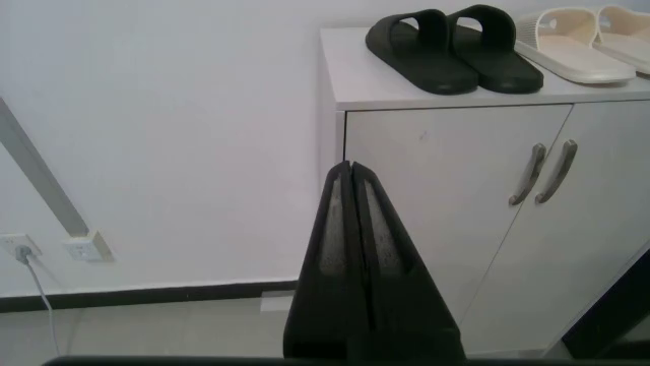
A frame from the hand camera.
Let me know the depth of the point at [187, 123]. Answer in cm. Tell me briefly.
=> The point at [187, 123] sits about 54.6 cm away.
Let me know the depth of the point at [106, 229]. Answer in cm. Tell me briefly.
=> The point at [106, 229] sits about 67.4 cm away.
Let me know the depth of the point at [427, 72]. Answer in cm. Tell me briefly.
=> The point at [427, 72] sits about 30.4 cm away.
